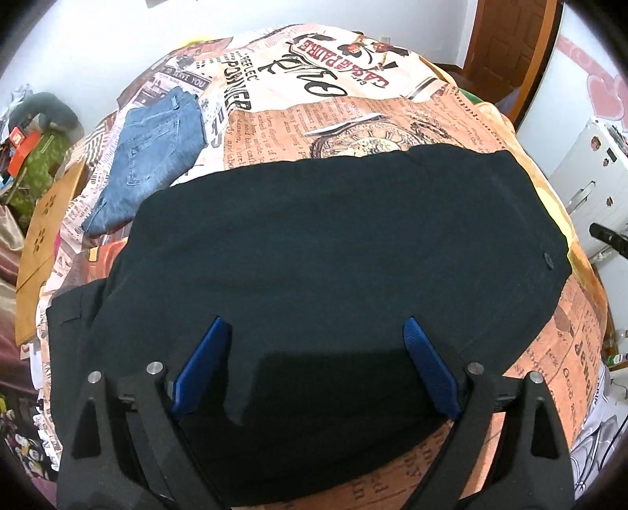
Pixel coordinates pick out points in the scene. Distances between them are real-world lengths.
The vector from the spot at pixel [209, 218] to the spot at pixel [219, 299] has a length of 6.5 centimetres.
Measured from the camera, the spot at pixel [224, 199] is 17.5 centimetres away.
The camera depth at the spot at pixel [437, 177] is 18.4 centimetres.
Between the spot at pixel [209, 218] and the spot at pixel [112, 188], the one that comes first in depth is the spot at pixel [209, 218].
